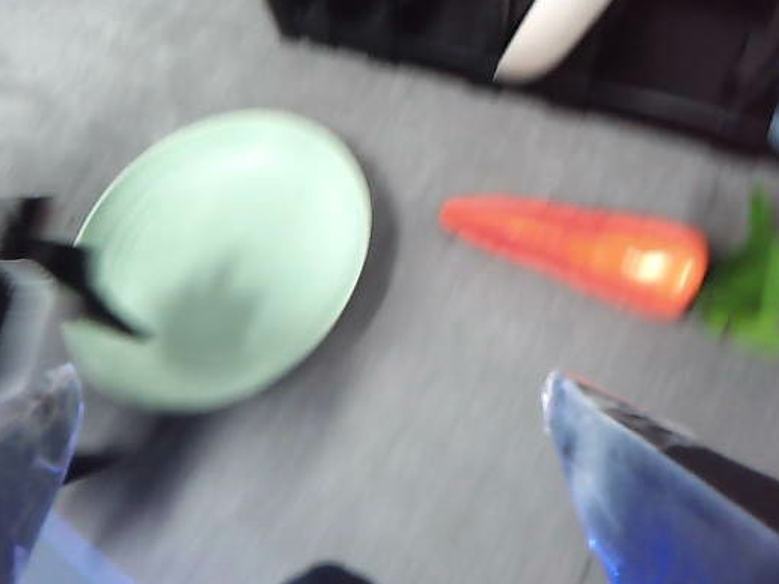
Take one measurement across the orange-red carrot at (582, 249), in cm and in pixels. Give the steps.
Actual size ≈ 14.2 cm
Edge pixels: (440, 214), (703, 279)
Size in pixels = √((703 − 440)² + (279 − 214)²) = 271 px
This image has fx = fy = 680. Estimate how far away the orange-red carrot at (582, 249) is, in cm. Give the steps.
Depth = focal length × actual size ÷ size in pixels = 680 × 14.2 ÷ 271 = 35.6 cm
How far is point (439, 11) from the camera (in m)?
0.480
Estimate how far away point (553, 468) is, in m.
0.324
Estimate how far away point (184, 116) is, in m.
0.510
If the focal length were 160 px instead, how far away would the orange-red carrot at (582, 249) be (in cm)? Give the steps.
Depth = focal length × actual size ÷ size in pixels = 160 × 14.2 ÷ 271 = 8.4 cm
